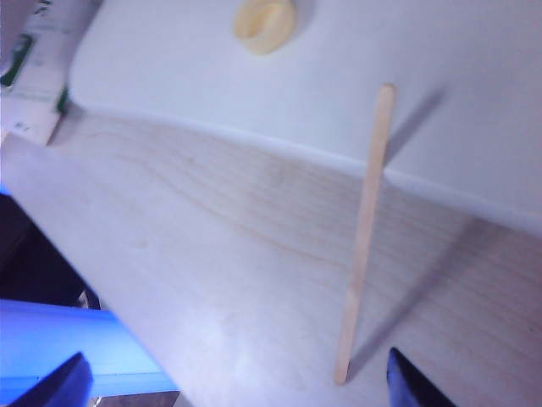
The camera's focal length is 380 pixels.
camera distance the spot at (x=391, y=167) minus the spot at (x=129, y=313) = -141 millimetres
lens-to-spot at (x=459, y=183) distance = 133 millimetres
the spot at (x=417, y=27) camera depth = 163 millimetres
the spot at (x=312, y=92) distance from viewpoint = 183 millimetres
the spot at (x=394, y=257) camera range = 193 millimetres
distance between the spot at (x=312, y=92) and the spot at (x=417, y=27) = 51 millimetres
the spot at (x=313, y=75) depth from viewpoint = 186 millimetres
